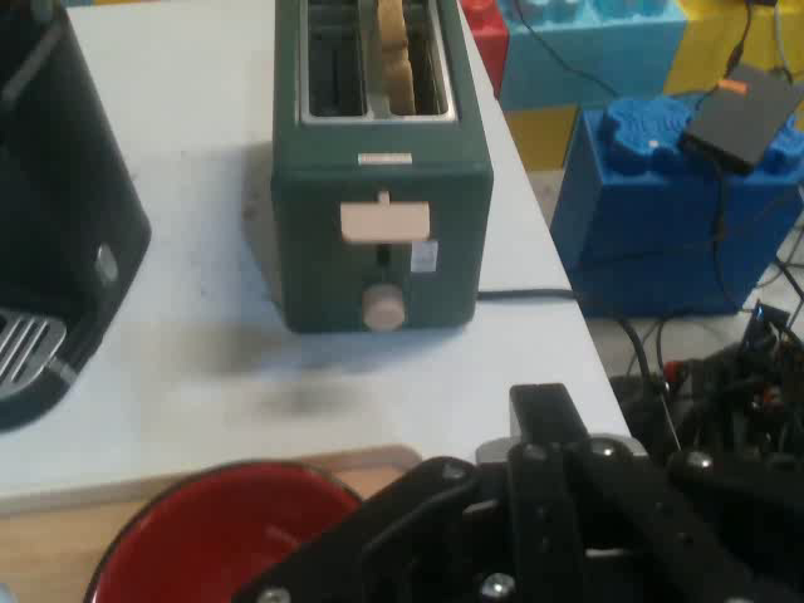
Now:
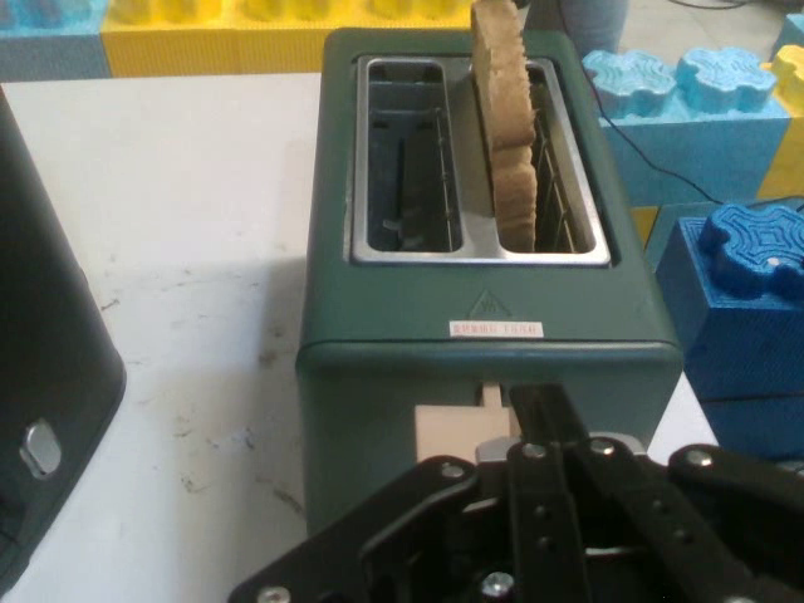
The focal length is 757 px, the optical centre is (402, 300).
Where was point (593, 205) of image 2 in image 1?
[449, 84]
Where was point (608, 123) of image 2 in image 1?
[528, 30]
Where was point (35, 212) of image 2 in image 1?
[93, 104]
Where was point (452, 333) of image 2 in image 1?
[360, 162]
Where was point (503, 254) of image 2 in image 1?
[391, 116]
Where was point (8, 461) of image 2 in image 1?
[87, 270]
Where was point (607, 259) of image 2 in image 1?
[455, 116]
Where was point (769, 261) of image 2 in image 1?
[650, 144]
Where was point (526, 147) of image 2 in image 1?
[404, 49]
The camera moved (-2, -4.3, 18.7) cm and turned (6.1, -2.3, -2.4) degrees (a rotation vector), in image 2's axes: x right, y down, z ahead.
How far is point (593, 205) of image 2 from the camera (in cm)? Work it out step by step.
Match in image 1: (449, 84)
Lens distortion: small
Without the rotation = (449, 84) rotated by (-6.1, 2.3, 2.4) degrees = (485, 171)
Parallax in x = 485 - 593 = -108 px
Pixels from centre = 485 - 402 = 83 px
Depth = (focal length · move right - pixels from centre · move ahead) / parallax = (757 · (-2) - 83 · 18.7) / (-108) = (-1514 - 1552.1) / (-108) = -3066.1 / (-108) = 28.4 cm
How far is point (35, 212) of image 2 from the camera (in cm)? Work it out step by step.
Match in image 1: (93, 104)
Lens distortion: small
Without the rotation = (93, 104) rotated by (-6.1, 2.3, 2.4) degrees = (141, 179)
Parallax in x = 141 - 35 = 106 px
Pixels from centre = 141 - 402 = -261 px
Depth = (focal length · move right - pixels from centre · move ahead) / parallax = (757 · (-2) - (-261) · 18.7) / 106 = (-1514 - (-4880.7)) / 106 = 3366.7 / 106 = 31.8 cm
